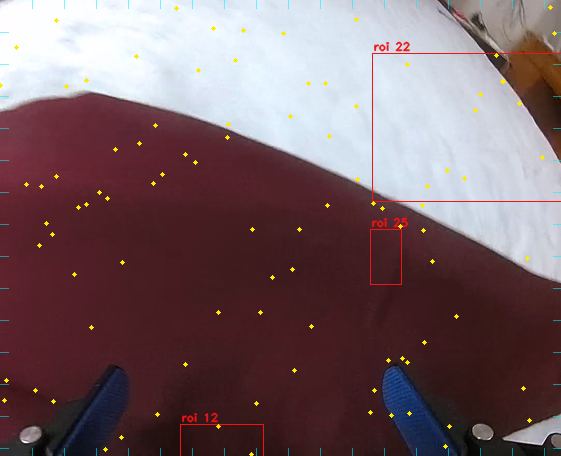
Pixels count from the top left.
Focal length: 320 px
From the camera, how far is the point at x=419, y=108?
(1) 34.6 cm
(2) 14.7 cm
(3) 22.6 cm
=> (1) 34.6 cm
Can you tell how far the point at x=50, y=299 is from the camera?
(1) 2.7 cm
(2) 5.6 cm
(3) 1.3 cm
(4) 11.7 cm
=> (4) 11.7 cm
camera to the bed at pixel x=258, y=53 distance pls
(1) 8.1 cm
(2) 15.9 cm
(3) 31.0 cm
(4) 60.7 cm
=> (3) 31.0 cm
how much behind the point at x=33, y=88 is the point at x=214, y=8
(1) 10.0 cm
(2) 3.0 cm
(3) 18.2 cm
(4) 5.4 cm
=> (3) 18.2 cm
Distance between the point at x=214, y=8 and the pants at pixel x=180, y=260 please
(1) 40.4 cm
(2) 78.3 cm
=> (1) 40.4 cm
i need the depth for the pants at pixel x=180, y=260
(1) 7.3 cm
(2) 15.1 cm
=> (2) 15.1 cm
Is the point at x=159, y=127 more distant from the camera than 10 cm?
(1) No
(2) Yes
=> (2) Yes
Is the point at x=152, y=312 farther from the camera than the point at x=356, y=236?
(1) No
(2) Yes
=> (1) No
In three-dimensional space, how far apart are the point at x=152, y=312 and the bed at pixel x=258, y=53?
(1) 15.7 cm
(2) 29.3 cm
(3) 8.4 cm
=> (2) 29.3 cm
